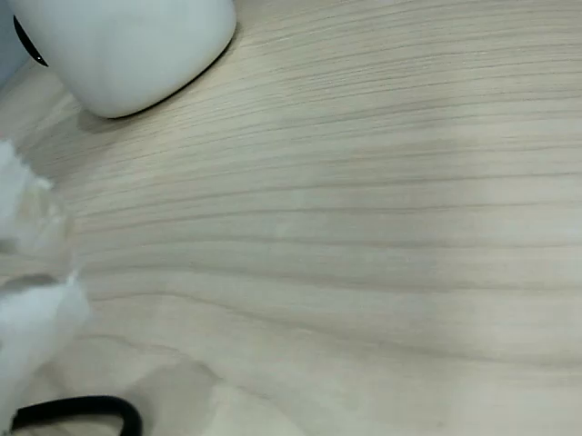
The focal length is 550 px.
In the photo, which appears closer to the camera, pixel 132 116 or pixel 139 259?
pixel 139 259

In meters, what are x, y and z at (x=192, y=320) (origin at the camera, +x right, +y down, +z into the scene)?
(-0.025, 0.018, 0.108)

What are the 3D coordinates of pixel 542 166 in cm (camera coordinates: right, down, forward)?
(4.1, -1.2, 9.0)

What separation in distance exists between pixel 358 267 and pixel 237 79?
86 millimetres

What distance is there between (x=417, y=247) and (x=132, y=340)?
0.213 ft

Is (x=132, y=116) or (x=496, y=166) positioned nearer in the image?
(x=496, y=166)

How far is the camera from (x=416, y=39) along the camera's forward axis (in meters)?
0.128

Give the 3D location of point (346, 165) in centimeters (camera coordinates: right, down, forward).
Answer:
(0.7, -1.4, 11.4)

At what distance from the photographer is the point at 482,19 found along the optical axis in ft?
0.394

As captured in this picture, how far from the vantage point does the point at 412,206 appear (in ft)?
0.328

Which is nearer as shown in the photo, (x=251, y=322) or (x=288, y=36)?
(x=251, y=322)

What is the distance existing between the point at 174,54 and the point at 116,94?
24mm

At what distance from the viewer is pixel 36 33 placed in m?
0.138

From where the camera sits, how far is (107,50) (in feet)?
0.476

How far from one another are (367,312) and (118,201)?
9.1cm

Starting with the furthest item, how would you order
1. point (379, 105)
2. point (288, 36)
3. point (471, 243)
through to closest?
point (288, 36)
point (379, 105)
point (471, 243)

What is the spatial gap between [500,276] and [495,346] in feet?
0.040

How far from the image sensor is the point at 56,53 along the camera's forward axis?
0.145 m

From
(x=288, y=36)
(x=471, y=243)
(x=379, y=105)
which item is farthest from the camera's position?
(x=288, y=36)

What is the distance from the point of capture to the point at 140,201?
5.65 inches

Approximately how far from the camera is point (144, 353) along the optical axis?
4.25 inches

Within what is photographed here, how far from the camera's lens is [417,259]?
0.093 meters
